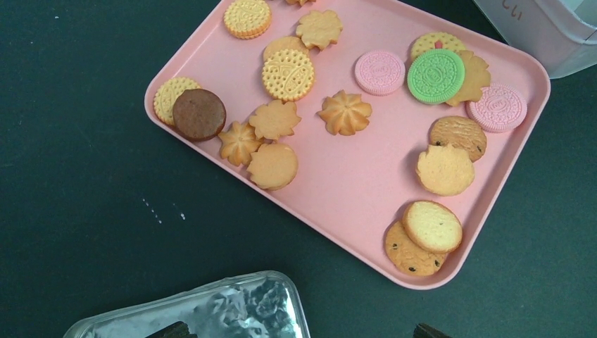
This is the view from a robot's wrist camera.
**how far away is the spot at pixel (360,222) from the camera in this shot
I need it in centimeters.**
23.9cm

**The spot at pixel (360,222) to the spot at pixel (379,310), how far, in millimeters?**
64mm

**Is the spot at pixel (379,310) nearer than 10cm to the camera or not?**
nope

